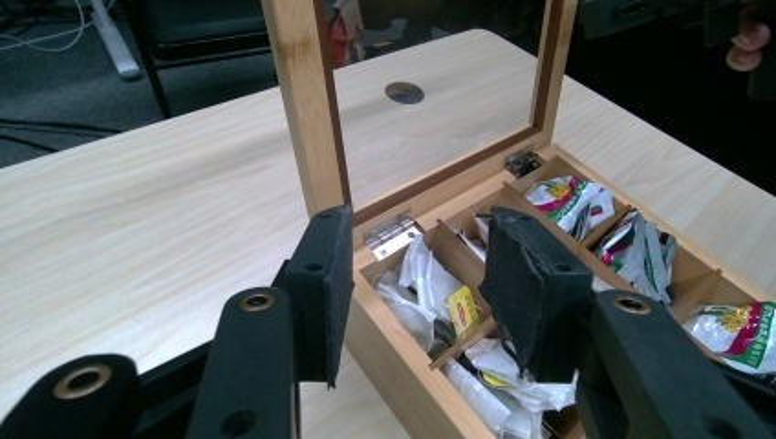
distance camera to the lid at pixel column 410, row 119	25 cm.
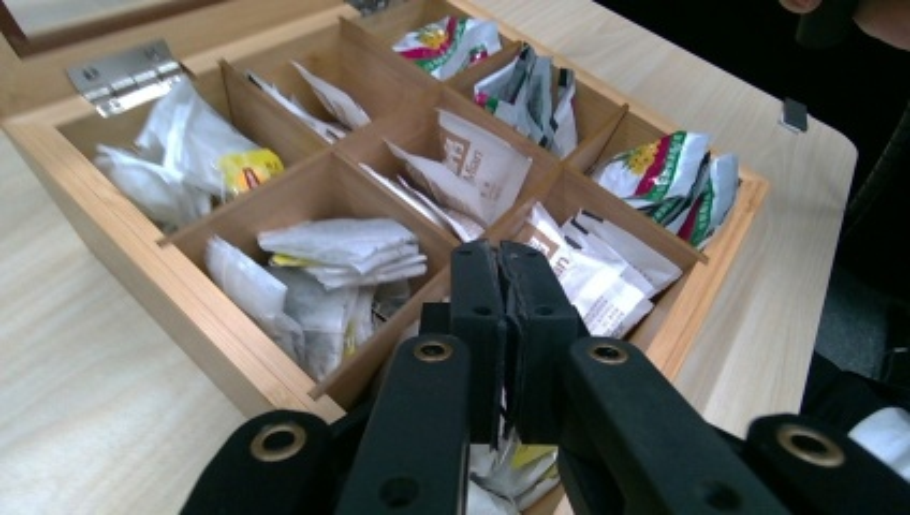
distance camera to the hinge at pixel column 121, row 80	18 cm.
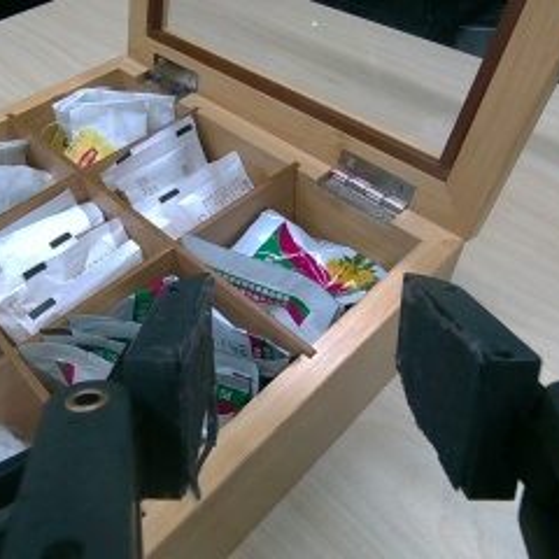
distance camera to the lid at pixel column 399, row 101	22 cm.
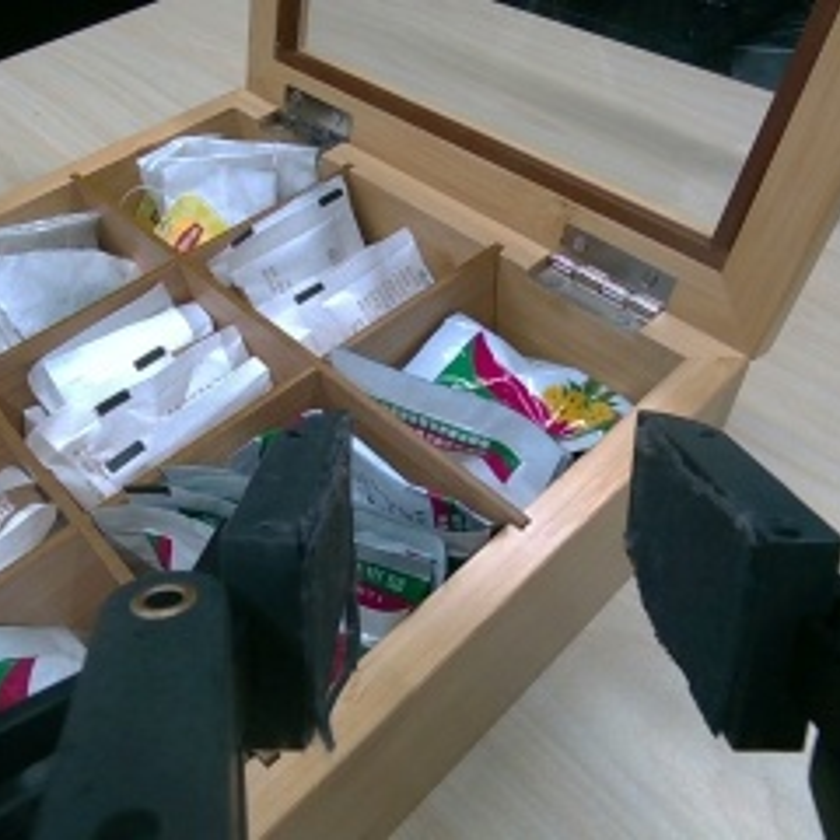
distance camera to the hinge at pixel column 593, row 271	22 cm.
